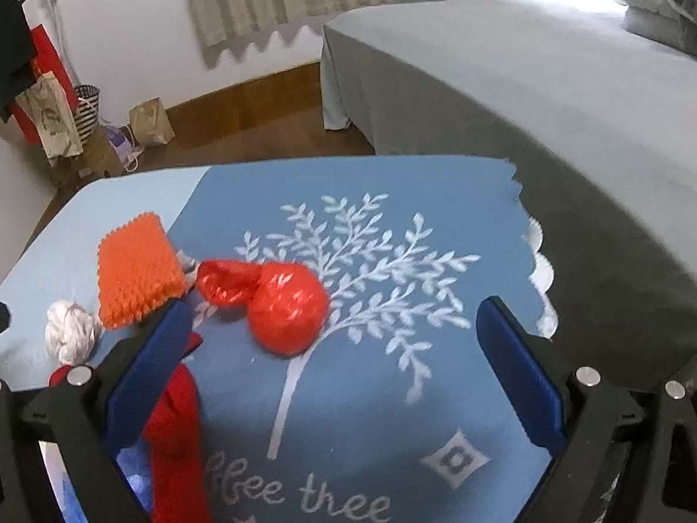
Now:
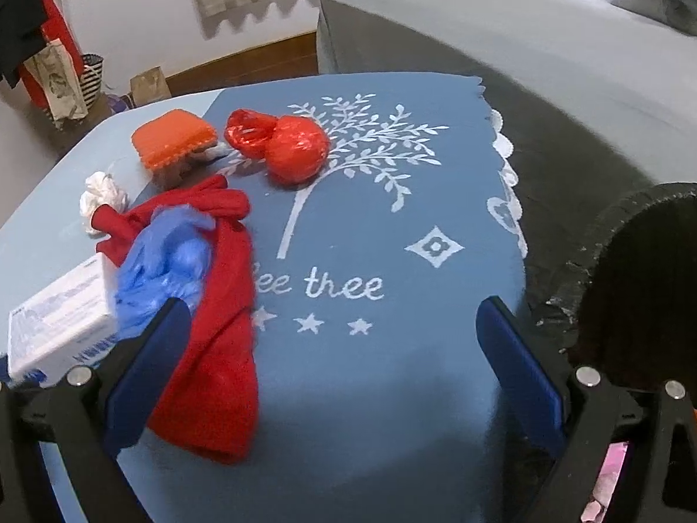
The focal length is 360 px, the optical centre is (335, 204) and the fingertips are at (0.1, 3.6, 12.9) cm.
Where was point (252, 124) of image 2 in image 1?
[229, 274]
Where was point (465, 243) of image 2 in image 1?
[492, 455]
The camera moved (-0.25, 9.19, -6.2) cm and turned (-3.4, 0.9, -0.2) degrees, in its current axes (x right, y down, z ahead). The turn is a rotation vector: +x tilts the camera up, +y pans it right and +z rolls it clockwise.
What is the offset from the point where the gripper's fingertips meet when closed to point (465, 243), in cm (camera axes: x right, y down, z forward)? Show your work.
In image 1: (492, 455)
Lens distortion: too large to triangulate
Depth ≈ 20.6 cm
Right of the camera ≈ 7.8 cm
Down from the camera ≈ 2.4 cm
From the fingertips = (right, down, depth) - fingertips = (7.8, 2.4, 20.6) - (0.1, 3.6, 12.9) = (7.7, -1.2, 7.7) cm
Between the fingers? no
